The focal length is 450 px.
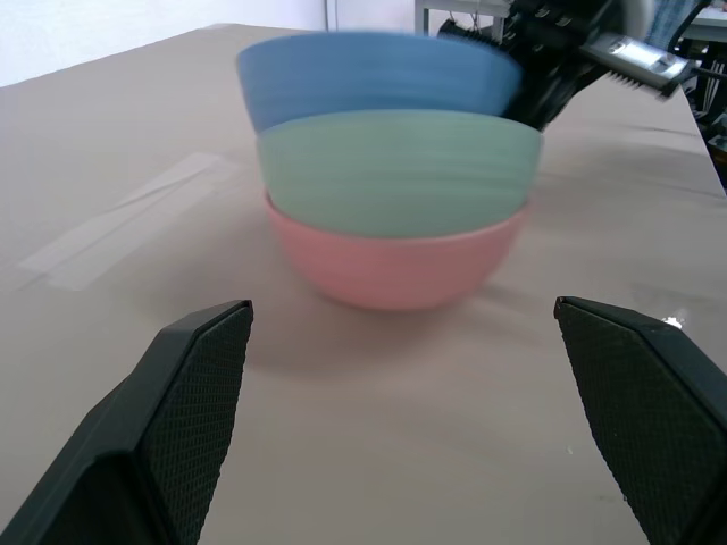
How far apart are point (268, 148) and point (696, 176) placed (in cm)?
37.4

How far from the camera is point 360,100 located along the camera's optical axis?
6.91 inches

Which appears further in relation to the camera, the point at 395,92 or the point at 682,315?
the point at 682,315

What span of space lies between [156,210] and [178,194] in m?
0.026

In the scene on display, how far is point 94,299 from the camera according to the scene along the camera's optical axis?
25.9 cm

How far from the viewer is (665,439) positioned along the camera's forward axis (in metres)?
0.066

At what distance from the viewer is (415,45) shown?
0.168 m

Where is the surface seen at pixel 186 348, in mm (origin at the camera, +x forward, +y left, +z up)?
(72, 28, -12)

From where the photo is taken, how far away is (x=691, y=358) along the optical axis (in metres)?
0.067

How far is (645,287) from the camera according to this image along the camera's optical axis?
10.35 inches

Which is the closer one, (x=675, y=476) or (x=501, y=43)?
(x=675, y=476)

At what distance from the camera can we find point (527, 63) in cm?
20.3

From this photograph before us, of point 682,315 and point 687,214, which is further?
point 687,214

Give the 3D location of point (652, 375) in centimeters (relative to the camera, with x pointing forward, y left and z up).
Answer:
(6.9, -4.5, -1.6)

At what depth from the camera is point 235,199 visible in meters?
0.349

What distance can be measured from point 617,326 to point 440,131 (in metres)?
0.110

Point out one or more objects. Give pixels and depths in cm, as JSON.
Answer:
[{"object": "pink bowl", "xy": [391, 267], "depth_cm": 19.3}, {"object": "green bowl", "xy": [398, 182], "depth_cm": 17.4}]
